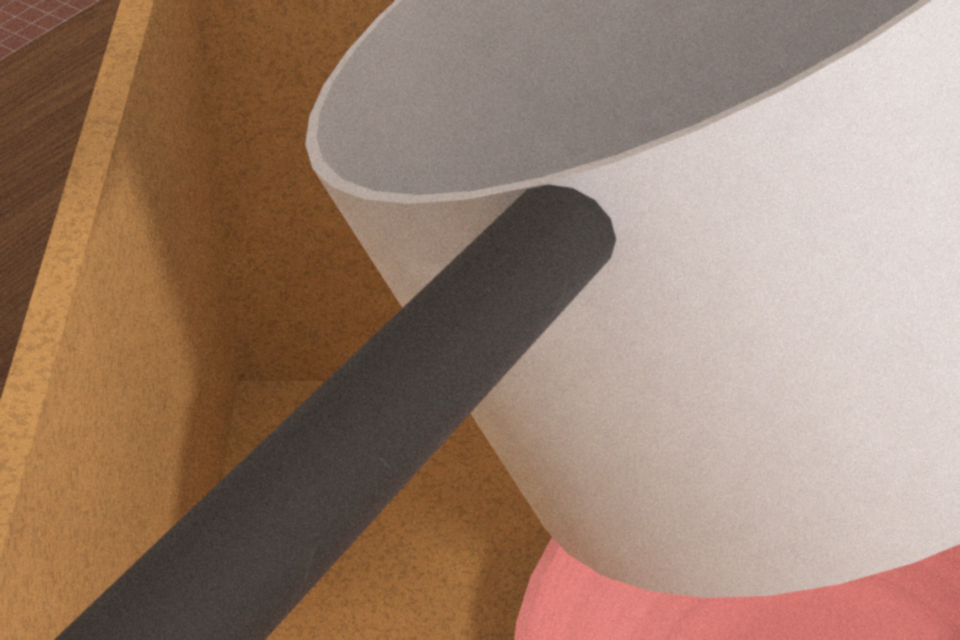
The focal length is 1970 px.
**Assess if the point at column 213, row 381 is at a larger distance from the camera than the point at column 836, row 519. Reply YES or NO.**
YES

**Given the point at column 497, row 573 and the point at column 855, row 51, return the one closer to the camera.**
point at column 855, row 51

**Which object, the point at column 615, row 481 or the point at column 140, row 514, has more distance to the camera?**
point at column 140, row 514

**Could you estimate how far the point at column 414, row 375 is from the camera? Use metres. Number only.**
0.327

